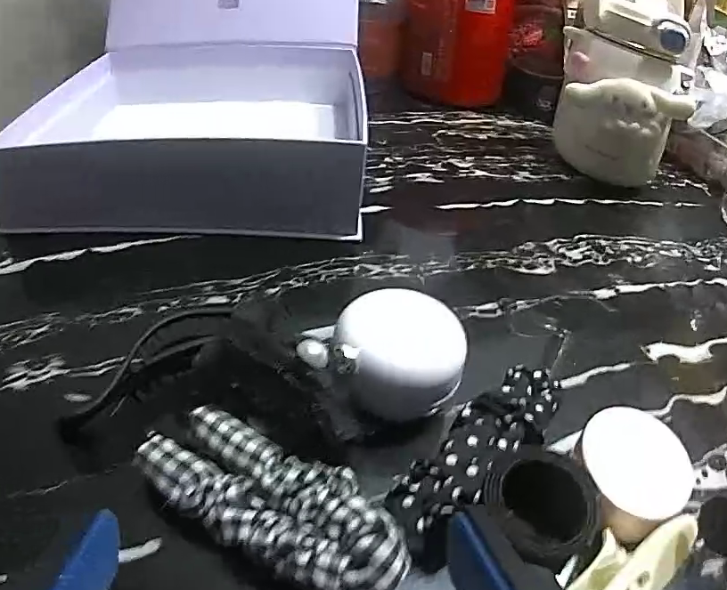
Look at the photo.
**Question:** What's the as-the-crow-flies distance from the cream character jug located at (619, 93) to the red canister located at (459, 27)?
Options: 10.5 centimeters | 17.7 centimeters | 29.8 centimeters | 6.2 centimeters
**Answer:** 17.7 centimeters

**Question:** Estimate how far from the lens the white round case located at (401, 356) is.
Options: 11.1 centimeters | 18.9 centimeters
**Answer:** 18.9 centimeters

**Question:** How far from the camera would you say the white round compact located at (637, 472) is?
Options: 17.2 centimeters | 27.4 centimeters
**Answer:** 17.2 centimeters

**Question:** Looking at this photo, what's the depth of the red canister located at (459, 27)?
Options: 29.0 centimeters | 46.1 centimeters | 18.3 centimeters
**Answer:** 46.1 centimeters

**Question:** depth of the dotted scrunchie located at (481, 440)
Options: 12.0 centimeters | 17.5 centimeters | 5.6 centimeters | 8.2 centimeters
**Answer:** 17.5 centimeters

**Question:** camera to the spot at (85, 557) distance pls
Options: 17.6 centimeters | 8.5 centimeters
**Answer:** 8.5 centimeters

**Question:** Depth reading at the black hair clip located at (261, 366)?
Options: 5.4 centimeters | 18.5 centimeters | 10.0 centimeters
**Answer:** 18.5 centimeters

